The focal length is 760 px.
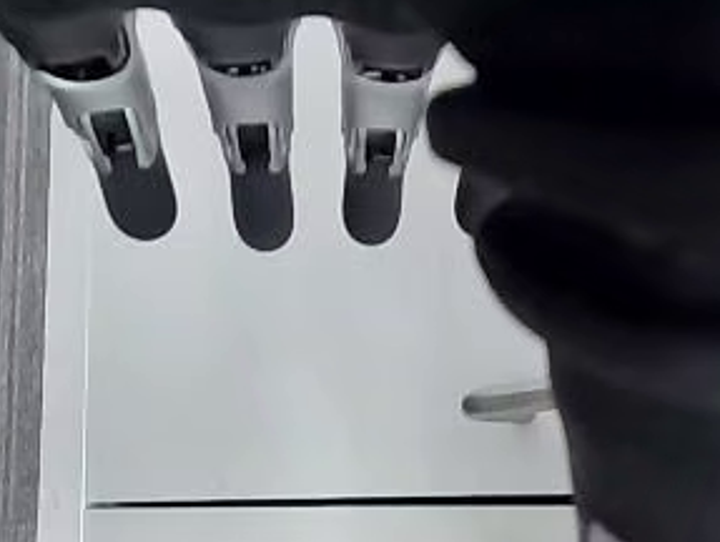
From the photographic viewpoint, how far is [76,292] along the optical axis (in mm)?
570

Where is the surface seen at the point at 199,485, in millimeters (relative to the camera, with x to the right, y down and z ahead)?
(-92, 124, 444)

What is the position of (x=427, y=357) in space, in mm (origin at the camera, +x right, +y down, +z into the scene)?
(29, 36, 314)

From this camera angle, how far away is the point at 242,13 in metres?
0.089

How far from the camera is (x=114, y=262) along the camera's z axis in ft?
1.809

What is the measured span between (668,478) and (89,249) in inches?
22.39

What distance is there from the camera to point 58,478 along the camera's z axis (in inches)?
21.19

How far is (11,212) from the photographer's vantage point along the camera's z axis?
0.573m

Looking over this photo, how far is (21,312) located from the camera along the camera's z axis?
0.565 m

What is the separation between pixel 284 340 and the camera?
403 mm

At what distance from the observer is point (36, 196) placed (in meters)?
0.585

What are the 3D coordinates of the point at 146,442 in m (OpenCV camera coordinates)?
(-0.133, 0.108, 0.486)

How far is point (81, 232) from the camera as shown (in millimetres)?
581

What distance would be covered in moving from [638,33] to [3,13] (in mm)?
79

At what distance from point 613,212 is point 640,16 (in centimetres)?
1.3

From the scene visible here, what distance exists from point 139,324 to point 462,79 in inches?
15.13

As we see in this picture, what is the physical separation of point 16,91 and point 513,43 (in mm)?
605
